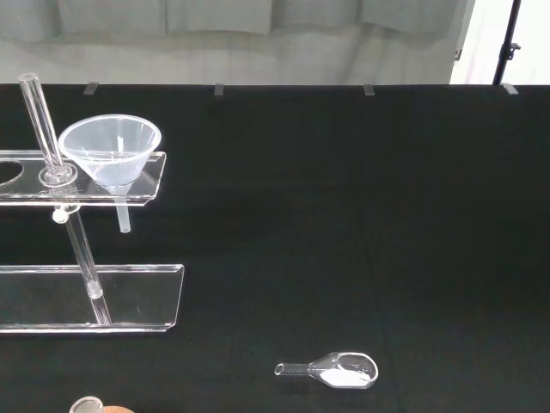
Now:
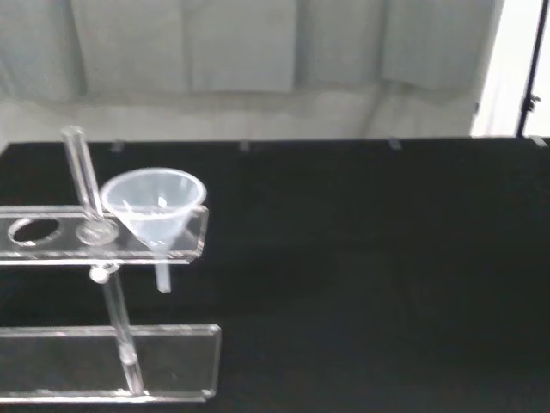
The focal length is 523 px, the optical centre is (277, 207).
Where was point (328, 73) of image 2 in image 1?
[308, 15]
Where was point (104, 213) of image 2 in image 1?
[62, 158]
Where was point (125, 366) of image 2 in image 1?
[93, 300]
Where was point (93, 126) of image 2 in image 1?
[69, 66]
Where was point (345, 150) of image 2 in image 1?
[319, 96]
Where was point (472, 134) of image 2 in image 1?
[451, 81]
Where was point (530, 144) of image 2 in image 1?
[502, 93]
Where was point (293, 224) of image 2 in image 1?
[261, 169]
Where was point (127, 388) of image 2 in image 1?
[95, 320]
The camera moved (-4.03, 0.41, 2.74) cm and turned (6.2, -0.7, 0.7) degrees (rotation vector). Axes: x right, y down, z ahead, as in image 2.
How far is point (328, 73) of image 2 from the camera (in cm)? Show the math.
In image 1: (308, 15)
Lens distortion: small
With the camera's turn undone = (308, 15) rotated by (-6.2, 0.7, -0.7) degrees = (311, 76)
Shift in x = 311 - 328 = -17 px
Pixels from centre = 311 - 277 = 34 px
Depth = (focal length * move right - pixels from centre * move ahead) / shift = (523 * (-4.03) - 34 * 2.74) / (-17) = (-2107.69 - 93.16) / (-17) = -2200.85 / (-17) = 129.5 cm
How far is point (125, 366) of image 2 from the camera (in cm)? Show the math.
In image 1: (93, 300)
Lens distortion: small
With the camera's turn undone = (93, 300) rotated by (-6.2, 0.7, -0.7) degrees = (97, 362)
Shift in x = 97 - 125 = -28 px
Pixels from centre = 97 - 277 = -180 px
Depth = (focal length * move right - pixels from centre * move ahead) / shift = (523 * (-4.03) - (-180) * 2.74) / (-28) = (-2107.69 - (-493.2)) / (-28) = -1614.49 / (-28) = 57.7 cm
